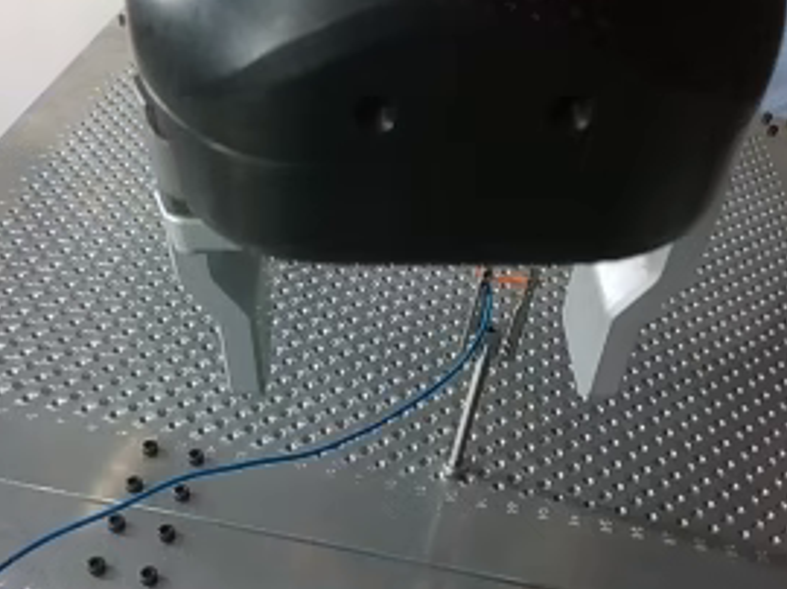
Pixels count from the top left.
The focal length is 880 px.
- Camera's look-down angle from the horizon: 38°
